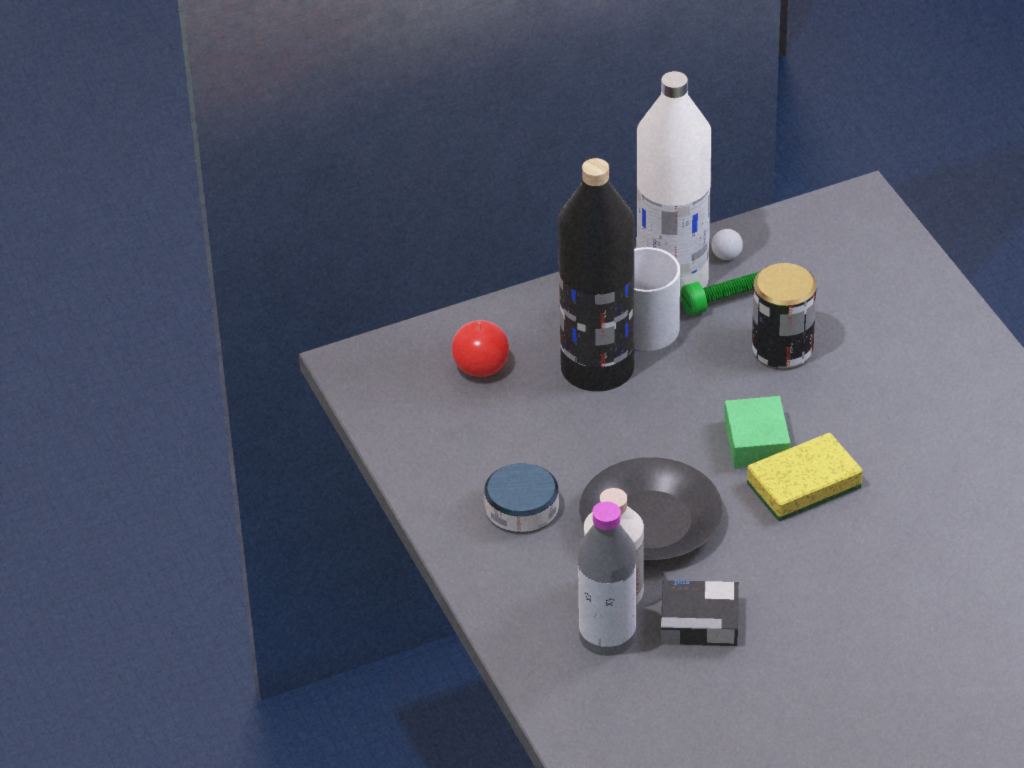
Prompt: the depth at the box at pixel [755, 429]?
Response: 405 cm

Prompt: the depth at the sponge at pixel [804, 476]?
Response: 400 cm

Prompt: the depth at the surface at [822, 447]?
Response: 403 cm

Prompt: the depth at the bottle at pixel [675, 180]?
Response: 413 cm

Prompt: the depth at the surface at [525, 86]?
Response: 450 cm

